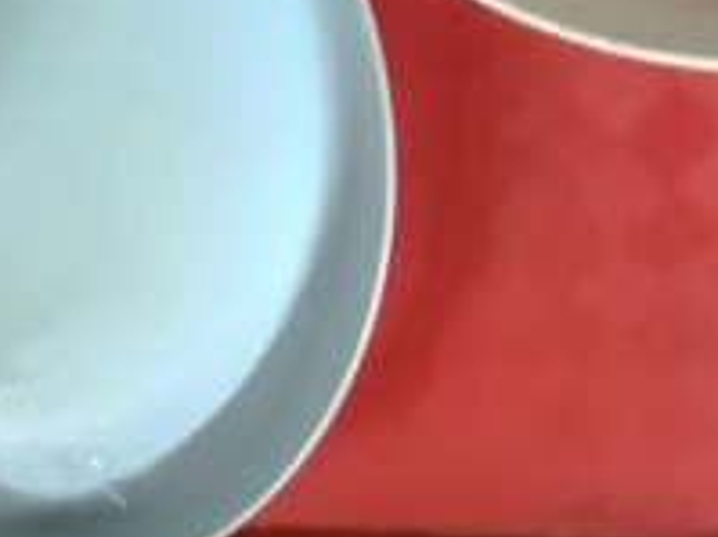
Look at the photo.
Q: Give me the depth of the spot at [669, 290]. Tell me briefly.
A: Depth: 222 mm.
Q: Give me the depth of the spot at [384, 506]. Tell me briefly.
A: Depth: 243 mm.
Q: Give me the depth of the spot at [84, 354]. Tell me briefly.
A: Depth: 249 mm.
Q: Give me the depth of the spot at [427, 445]. Tell me briefly.
A: Depth: 238 mm.
Q: Give me the depth of the spot at [63, 412]. Tell me briefly.
A: Depth: 253 mm.
Q: Give me the depth of the spot at [647, 362]. Tell me briefly.
A: Depth: 226 mm.
